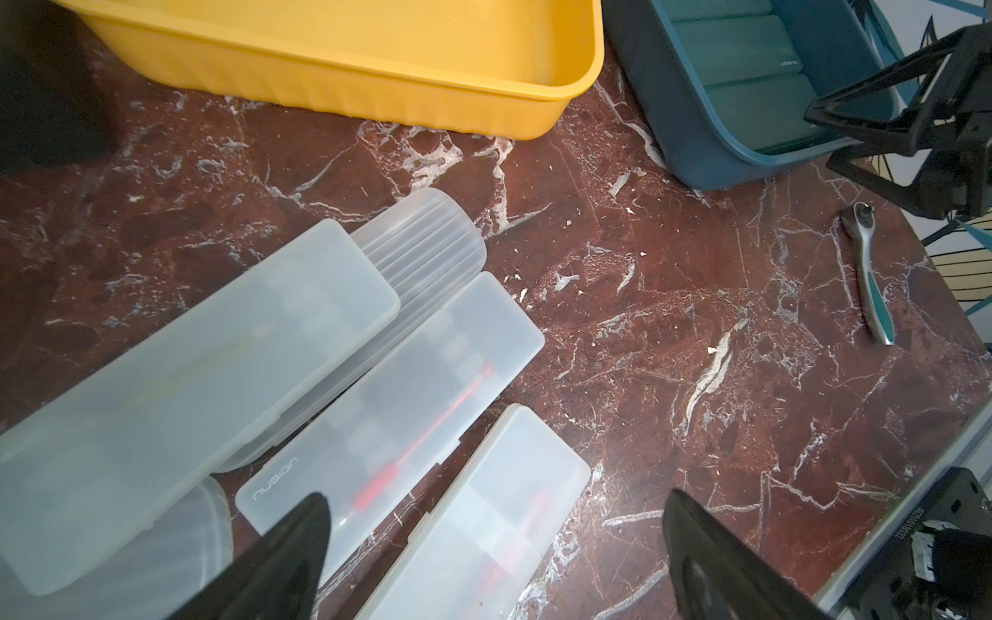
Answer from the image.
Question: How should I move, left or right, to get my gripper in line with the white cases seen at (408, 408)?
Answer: left

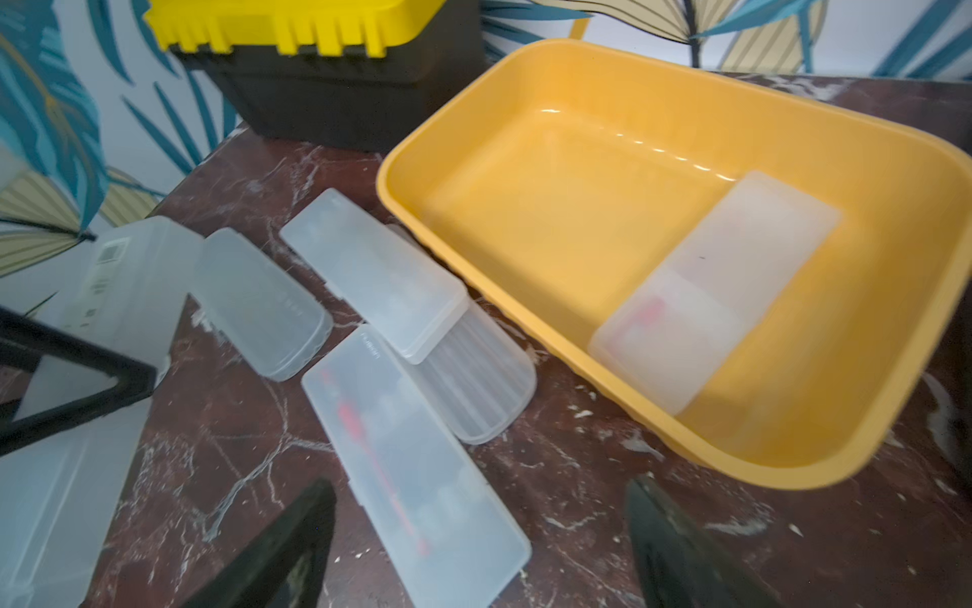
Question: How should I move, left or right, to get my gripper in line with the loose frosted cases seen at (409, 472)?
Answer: left

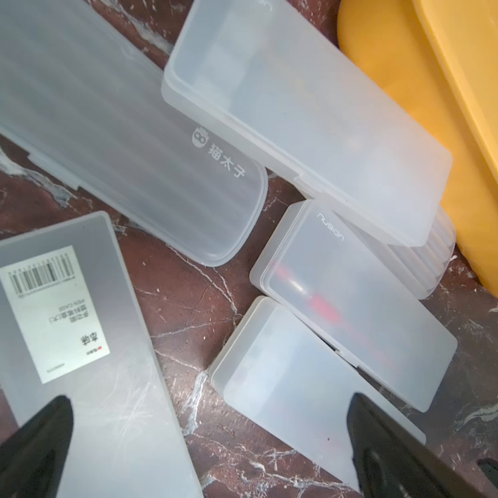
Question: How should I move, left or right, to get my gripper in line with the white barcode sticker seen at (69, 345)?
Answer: left

